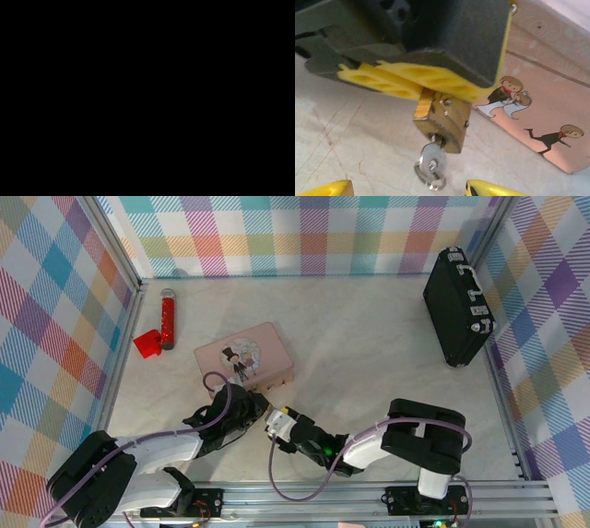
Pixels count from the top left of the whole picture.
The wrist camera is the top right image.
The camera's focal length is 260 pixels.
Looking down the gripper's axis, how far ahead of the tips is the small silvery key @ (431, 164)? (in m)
0.015 meters.
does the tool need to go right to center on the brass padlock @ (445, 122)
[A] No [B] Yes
[B] Yes
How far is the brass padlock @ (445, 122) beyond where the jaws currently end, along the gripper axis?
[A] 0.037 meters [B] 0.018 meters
[B] 0.018 meters
